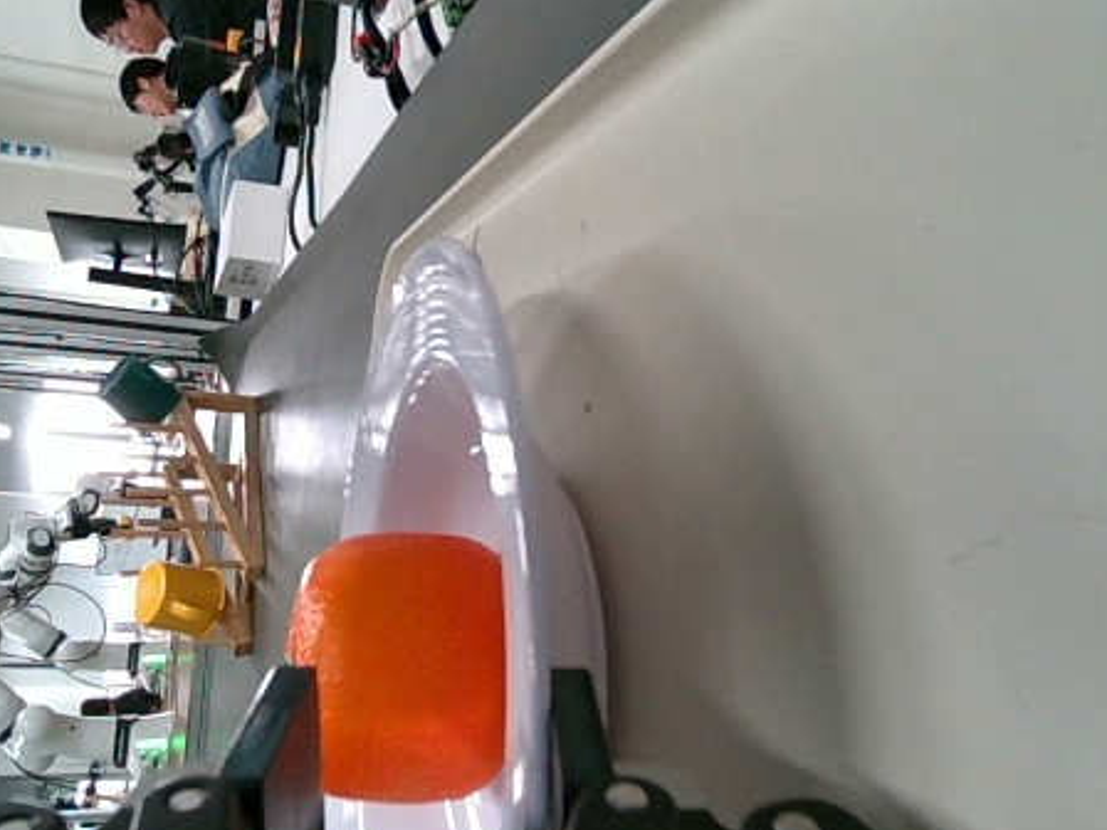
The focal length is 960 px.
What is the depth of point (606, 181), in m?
0.240
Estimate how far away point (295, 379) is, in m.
0.803
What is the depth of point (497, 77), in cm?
35.0
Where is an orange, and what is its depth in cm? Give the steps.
Position in the image: (404, 668)
Edge pixels: (396, 532), (396, 804)
Size in pixels = 804 - 532 = 272 px
Real size ≈ 5.9 cm
Distance from the camera = focal length · real size / size in pixels = 960 · 5.9 / 272 = 20.8 cm
